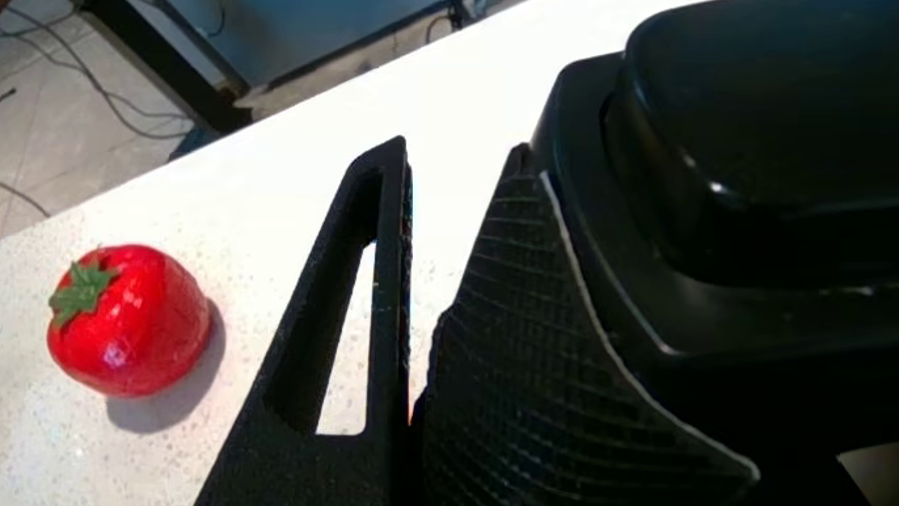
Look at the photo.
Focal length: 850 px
Ignore everything else; how wide is the toy strawberry (cm)? Just the number.

8.0

From the camera, how far is the toy strawberry (cm)? Just the number.

40.0

